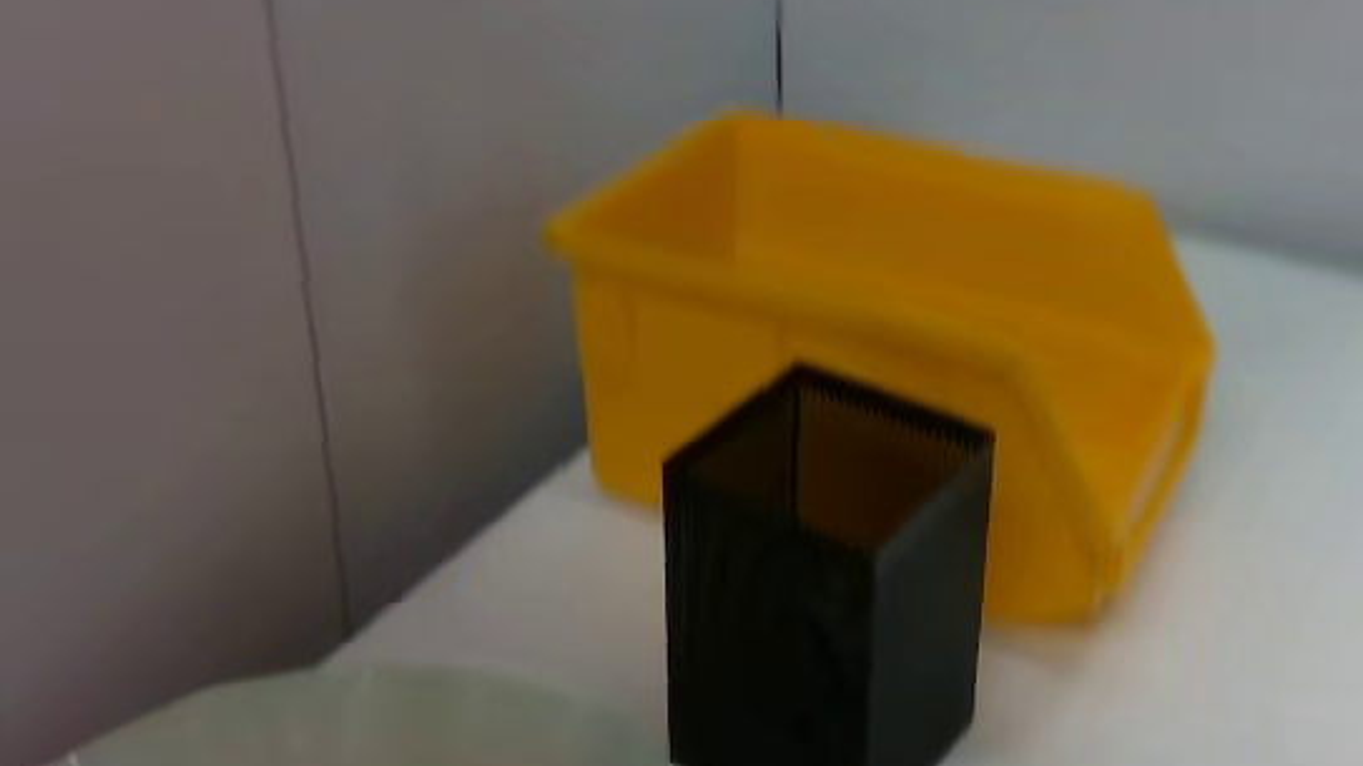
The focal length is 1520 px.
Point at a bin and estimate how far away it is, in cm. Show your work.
Pixel: (1012, 297)
Opposite edges: (576, 301), (1195, 430)
Size in the image = √((1195 - 576)² + (430 - 301)²) = 632 px
True size ≈ 23.8 cm
Depth = focal length × true size / size in the image = 1520 × 23.8 / 632 = 57.2 cm
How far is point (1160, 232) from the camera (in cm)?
57.5
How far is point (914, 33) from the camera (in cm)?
84.8
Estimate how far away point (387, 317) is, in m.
0.578
